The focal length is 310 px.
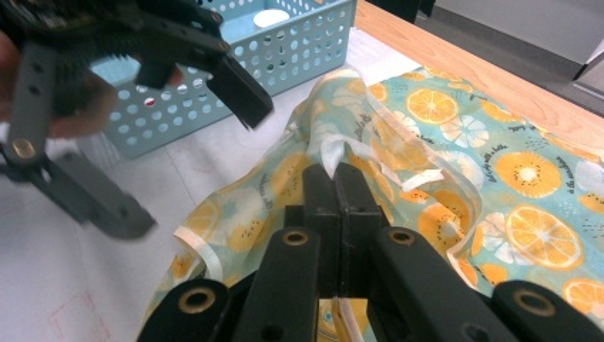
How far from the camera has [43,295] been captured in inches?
8.71

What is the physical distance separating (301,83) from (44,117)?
0.276 metres

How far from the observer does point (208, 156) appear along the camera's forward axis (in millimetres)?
297

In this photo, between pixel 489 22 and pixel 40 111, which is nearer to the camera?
pixel 40 111

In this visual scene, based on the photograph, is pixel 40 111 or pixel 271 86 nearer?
pixel 40 111

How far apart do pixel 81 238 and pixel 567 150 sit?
41.5 cm

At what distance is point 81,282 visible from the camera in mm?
226

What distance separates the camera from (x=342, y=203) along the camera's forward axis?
83 millimetres

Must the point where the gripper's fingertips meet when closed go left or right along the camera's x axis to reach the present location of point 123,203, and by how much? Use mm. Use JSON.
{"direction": "left", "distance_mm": 73}

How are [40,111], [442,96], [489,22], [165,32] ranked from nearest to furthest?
[40,111], [165,32], [442,96], [489,22]

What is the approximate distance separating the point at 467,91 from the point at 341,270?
12.40 inches

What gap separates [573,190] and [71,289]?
39.2 cm

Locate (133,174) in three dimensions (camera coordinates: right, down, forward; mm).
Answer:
(-157, 4, 287)

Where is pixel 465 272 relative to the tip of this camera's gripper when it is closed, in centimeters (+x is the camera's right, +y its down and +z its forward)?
(10.5, 6.5, 10.2)

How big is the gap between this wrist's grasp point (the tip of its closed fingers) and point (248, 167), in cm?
18.2

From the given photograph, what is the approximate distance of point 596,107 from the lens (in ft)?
3.968

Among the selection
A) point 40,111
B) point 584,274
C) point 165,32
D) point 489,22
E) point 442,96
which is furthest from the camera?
point 489,22

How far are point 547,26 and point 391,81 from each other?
1438 millimetres

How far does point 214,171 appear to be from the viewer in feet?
0.932

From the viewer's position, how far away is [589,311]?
0.645 ft

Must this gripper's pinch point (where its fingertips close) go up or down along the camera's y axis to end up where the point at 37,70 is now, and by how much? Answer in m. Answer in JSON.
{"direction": "up", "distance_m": 0.044}

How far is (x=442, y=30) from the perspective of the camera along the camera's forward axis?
162.4 cm

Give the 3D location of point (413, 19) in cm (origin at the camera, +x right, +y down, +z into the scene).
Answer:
(49.6, -66.8, 136.0)

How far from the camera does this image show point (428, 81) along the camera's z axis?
13.27 inches

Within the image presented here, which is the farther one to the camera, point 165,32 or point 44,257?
point 44,257

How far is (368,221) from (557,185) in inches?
10.14

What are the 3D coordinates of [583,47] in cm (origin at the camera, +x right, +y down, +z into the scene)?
(113.4, -49.4, 124.1)
